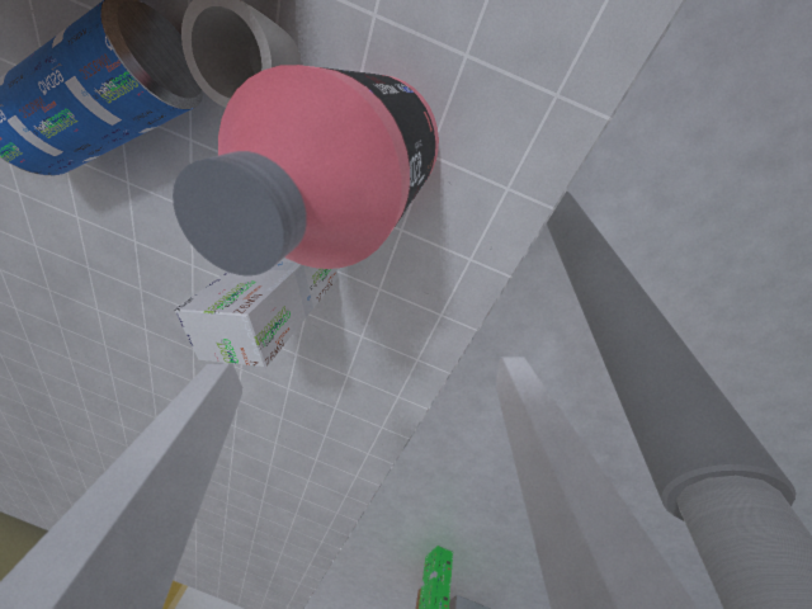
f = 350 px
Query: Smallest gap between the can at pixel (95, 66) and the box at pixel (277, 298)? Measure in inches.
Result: Around 3.4 inches
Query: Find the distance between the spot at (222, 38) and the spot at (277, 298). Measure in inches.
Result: Around 5.4 inches
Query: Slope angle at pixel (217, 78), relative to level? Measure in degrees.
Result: Around 84 deg
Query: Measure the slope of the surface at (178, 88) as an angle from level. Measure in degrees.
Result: Around 89 deg
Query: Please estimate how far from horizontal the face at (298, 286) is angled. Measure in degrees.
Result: Around 90 deg
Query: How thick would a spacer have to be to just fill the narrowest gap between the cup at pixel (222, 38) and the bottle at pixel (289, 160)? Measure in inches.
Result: Around 0.7 inches
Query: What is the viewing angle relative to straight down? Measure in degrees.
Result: Around 34 deg
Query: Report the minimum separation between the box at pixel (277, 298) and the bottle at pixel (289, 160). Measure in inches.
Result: Around 1.6 inches
